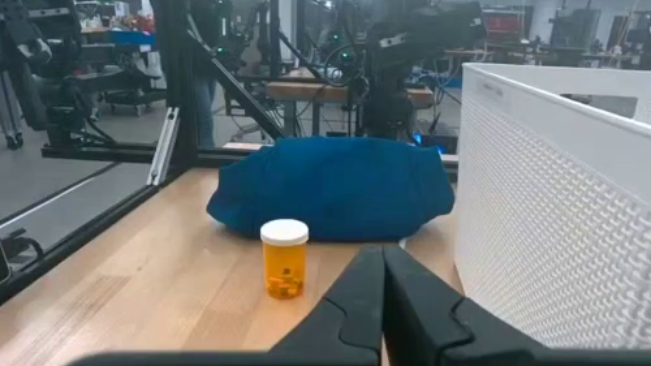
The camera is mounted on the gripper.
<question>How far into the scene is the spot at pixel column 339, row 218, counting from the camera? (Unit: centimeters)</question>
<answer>about 51.9 cm</answer>
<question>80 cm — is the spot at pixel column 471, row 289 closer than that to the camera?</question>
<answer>yes</answer>
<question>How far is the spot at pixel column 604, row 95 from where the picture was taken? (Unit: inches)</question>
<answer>about 16.9 in</answer>
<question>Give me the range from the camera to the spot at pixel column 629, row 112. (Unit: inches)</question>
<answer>about 17.1 in</answer>
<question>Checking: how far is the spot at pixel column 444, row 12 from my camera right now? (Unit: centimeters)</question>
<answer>about 53.9 cm</answer>
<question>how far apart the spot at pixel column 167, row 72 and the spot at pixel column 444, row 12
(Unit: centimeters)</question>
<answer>about 48.1 cm</answer>
